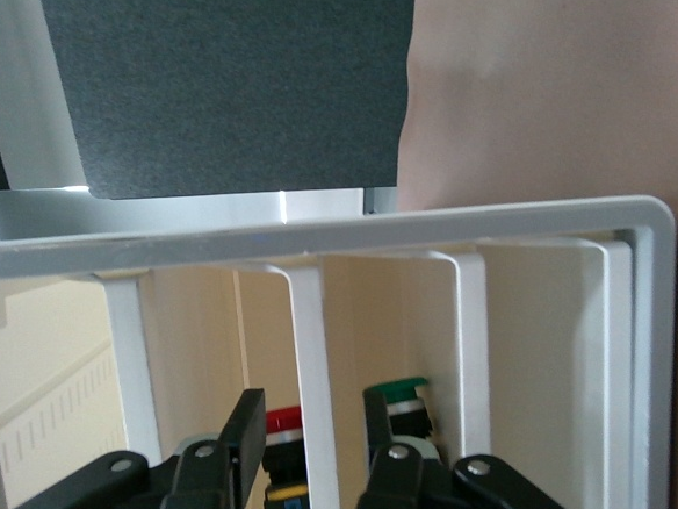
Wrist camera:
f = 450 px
Q: What is the depth value of the green cap near x=399, y=396? In mm, please. A rough figure will do. Digits only.
A: 250
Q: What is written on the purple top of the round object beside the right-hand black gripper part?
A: The top of that round object is green, not purple, and no writing can be made out on it.
Q: Which is the more faraway one, the spot at pixel x=570, y=163 or the spot near x=312, y=361?
A: spot at pixel x=570, y=163
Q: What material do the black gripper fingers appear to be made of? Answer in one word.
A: Plastic
Q: What's the z-distance of the button near x=282, y=421 from the camera? In mm, please. A rough figure will do. Digits only.
A: 239
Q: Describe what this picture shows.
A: Black gripper parts reach into a pale, divided container holding two small round-topped objects, with a dark grey panel and a pinkish-beige surface behind it.
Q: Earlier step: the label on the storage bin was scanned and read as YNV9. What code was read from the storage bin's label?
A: The code was YNV9.
